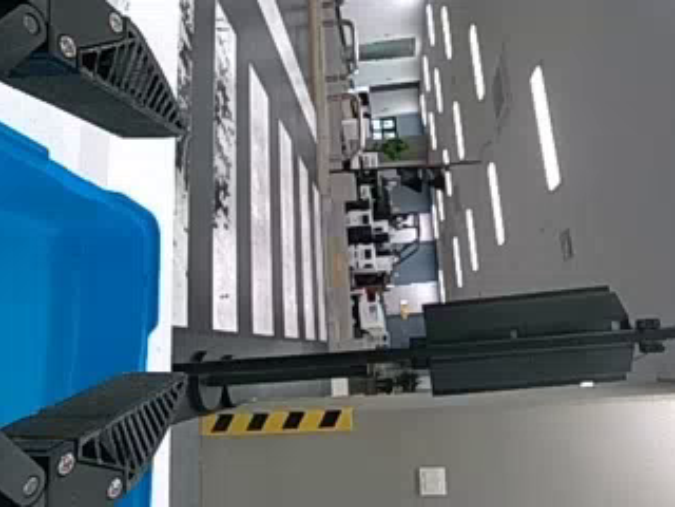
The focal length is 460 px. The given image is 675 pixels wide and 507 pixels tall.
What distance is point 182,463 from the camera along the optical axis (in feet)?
7.155

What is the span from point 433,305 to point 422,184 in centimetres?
574.6

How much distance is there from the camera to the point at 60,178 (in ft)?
1.202

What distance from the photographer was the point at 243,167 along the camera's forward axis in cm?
347.8

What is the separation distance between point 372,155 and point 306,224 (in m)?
2.278

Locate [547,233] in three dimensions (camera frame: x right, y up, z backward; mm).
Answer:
(2205, 211, -4745)

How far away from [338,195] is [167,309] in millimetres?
6795

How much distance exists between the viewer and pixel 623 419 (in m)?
2.135

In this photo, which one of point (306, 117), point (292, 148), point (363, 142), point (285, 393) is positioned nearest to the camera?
point (285, 393)

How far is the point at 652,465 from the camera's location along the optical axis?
2.075 meters

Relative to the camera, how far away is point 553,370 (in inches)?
64.41

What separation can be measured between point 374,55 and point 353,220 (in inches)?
108.63

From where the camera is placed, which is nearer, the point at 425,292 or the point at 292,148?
the point at 292,148

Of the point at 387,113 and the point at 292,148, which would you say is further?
the point at 387,113

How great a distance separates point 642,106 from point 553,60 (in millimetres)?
1595

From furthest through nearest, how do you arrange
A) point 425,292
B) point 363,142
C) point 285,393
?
point 425,292 → point 363,142 → point 285,393

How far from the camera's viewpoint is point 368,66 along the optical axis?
7.428 meters

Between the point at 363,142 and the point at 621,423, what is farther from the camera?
the point at 363,142

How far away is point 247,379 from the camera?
2.463 metres

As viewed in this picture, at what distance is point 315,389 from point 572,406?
12.141 feet

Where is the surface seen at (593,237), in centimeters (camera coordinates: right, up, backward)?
(210.3, 13.0, -369.0)

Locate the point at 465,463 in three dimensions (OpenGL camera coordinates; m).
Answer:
(0.617, -1.015, -2.194)

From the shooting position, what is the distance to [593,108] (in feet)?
11.510
